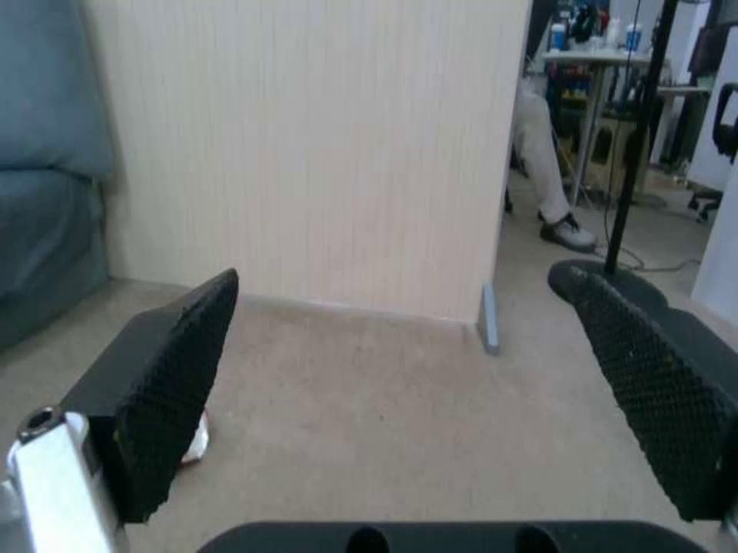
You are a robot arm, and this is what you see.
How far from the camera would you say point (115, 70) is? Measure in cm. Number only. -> 104.8
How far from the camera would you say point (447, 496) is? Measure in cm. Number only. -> 68.5
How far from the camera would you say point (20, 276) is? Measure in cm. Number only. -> 88.6
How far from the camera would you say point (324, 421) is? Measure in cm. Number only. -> 81.8
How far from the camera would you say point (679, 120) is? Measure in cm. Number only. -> 431.7
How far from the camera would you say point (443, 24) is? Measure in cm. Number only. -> 94.3
